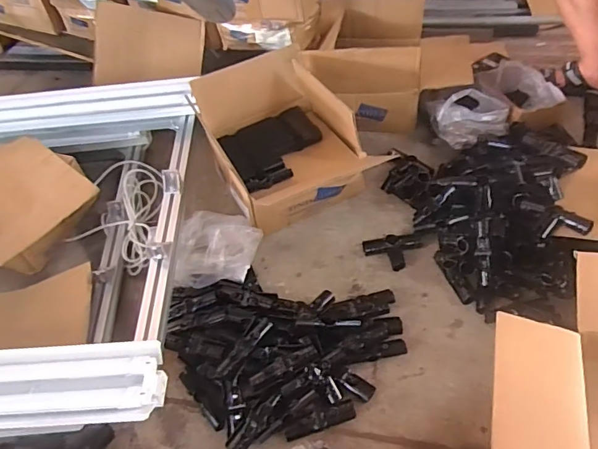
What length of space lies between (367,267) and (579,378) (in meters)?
0.459

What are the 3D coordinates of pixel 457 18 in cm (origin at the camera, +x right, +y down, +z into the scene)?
(57.7, -74.8, 169.6)

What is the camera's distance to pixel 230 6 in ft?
3.434

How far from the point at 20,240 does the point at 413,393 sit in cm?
91.0

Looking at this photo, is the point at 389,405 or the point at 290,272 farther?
the point at 290,272

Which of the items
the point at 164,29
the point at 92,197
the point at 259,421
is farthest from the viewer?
the point at 164,29

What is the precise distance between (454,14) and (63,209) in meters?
1.483

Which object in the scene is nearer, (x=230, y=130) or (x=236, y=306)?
(x=236, y=306)

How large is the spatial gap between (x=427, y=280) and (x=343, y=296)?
0.185 metres

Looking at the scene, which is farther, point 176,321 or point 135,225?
point 135,225

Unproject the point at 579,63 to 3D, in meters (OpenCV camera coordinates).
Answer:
(0.804, -0.461, 1.334)

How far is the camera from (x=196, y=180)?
1228mm

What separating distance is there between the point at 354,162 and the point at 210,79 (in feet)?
1.362

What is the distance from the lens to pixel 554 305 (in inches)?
35.52

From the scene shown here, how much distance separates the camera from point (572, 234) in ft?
2.962

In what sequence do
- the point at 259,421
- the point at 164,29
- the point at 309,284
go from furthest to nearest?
the point at 164,29, the point at 309,284, the point at 259,421

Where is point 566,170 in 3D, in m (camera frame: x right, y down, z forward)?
(0.556, -0.113, 0.970)

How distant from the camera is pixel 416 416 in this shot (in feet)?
2.754

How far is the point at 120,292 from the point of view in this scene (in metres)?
1.065

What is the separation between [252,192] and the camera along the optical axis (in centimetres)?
109.0

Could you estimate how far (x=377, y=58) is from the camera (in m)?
1.209

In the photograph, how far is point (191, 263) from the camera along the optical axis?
40.00 inches

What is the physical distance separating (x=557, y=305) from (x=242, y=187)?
68.4 cm
